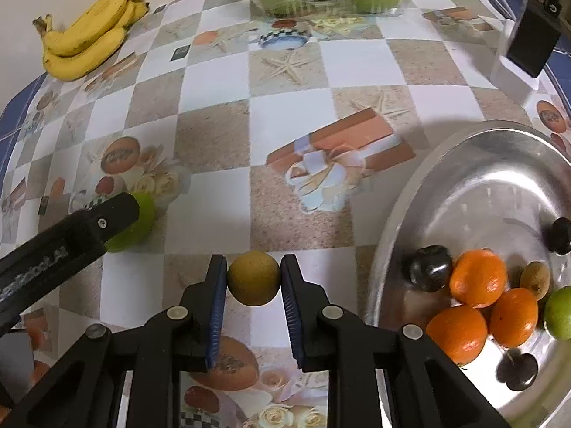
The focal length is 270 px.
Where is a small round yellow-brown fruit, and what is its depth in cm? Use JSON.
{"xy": [254, 277], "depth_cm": 11.0}
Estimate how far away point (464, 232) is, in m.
0.129
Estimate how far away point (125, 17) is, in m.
0.298
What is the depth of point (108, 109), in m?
0.262
